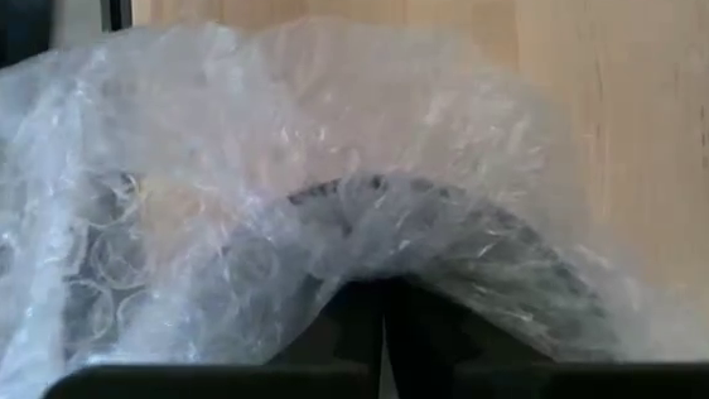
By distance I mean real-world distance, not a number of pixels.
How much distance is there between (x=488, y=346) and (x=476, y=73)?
0.408ft

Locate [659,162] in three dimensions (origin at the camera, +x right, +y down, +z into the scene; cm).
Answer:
(11.2, -1.4, 15.1)

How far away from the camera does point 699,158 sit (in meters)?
0.148

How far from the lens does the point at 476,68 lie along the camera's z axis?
0.161 metres

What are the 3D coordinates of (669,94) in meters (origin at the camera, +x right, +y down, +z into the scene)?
(0.115, -0.038, 0.151)

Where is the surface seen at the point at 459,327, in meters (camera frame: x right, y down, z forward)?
(0.017, 0.021, 0.067)

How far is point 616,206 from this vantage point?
0.507ft

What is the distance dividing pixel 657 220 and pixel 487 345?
129mm

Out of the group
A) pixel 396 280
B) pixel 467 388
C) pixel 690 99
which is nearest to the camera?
pixel 467 388

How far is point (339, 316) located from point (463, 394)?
2.4 centimetres

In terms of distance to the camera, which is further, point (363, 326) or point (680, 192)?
point (680, 192)

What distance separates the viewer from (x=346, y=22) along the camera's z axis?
17.6 cm

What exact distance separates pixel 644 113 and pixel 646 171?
2.2 cm

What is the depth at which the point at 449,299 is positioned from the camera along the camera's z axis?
79mm

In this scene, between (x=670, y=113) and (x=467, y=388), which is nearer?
(x=467, y=388)

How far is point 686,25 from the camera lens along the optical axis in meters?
0.150

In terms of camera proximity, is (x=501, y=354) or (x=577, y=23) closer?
(x=501, y=354)

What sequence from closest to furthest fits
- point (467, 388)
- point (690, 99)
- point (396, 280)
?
point (467, 388)
point (396, 280)
point (690, 99)

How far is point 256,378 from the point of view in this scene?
33mm

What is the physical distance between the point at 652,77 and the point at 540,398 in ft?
0.525

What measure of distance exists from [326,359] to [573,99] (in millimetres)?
147

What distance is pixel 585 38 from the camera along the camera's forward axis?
15.8cm

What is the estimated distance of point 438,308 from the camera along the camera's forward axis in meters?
0.075
